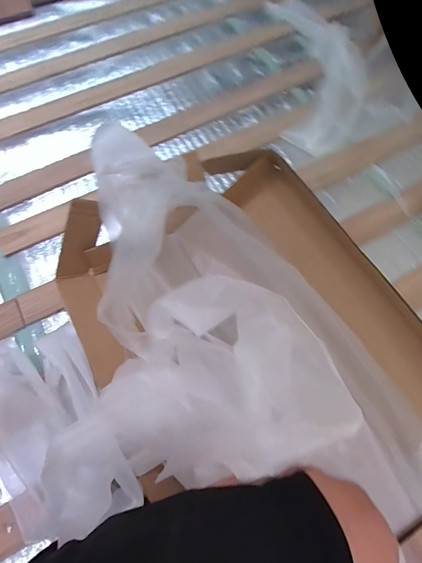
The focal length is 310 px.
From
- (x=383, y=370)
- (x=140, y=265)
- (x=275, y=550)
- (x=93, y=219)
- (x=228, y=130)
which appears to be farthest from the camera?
(x=228, y=130)

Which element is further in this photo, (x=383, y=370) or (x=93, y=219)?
(x=383, y=370)

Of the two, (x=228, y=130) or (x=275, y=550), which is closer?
(x=275, y=550)

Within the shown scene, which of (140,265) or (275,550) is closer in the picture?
(275,550)

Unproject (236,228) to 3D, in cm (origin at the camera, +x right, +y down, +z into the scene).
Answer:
(5.5, -11.5, 67.8)

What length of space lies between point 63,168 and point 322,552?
914mm

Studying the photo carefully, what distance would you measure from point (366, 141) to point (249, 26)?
56.7 cm

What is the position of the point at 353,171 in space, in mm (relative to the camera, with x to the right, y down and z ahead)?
(407, -315, 894)

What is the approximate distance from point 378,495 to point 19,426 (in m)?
0.725

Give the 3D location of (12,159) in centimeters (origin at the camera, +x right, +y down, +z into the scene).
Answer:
(-59.9, -36.7, 92.8)

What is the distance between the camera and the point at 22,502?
22.98 inches

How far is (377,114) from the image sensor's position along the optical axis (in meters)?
0.858

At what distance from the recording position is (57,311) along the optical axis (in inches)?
28.47

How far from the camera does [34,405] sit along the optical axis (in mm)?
605

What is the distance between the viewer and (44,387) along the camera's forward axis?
60.9 cm

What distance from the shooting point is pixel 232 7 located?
3.202ft

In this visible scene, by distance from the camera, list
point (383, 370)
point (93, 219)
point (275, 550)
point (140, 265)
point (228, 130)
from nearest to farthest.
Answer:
point (275, 550)
point (140, 265)
point (93, 219)
point (383, 370)
point (228, 130)

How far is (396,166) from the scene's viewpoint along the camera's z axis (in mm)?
908

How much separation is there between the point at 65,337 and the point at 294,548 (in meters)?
0.549

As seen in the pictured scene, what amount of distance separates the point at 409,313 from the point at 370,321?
0.079m

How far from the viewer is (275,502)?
396 mm

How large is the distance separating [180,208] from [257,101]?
513 mm

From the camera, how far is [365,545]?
364 mm
